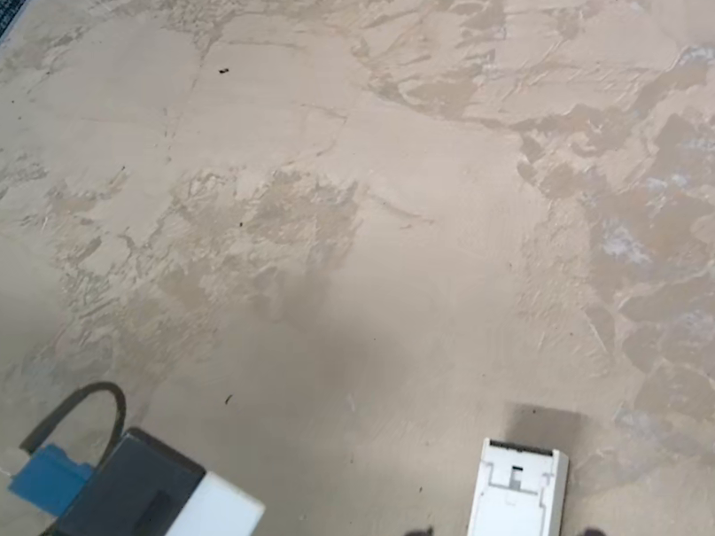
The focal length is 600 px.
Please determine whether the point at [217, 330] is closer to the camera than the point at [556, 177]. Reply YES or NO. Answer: NO
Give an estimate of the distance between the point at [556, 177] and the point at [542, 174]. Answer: ~0.7 centimetres
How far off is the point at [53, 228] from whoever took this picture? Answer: ~45.1 centimetres
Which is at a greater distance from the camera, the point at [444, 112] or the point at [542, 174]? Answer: the point at [444, 112]
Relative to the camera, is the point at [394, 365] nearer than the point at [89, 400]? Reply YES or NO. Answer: YES
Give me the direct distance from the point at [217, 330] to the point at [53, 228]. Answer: ~17.2 centimetres
